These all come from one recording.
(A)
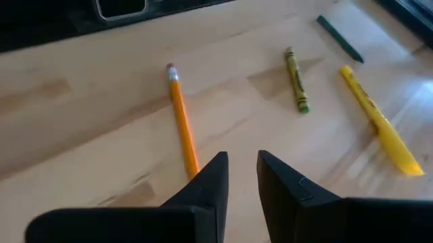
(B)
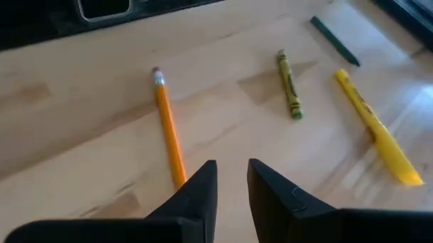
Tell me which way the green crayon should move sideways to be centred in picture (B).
Left

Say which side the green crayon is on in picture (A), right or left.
Right

